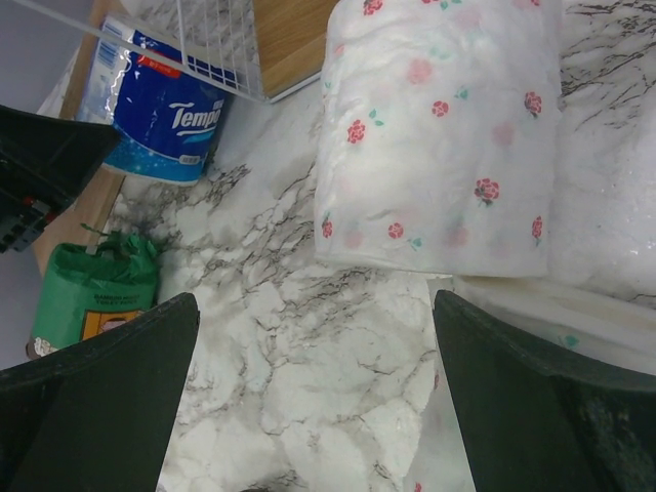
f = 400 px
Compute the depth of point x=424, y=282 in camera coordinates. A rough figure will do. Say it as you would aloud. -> Two hundred fifty-eight millimetres.
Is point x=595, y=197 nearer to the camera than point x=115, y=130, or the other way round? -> Point x=595, y=197.
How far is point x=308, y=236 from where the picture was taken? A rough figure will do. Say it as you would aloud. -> Three hundred nineteen millimetres.
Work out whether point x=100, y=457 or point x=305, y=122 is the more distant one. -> Point x=305, y=122.
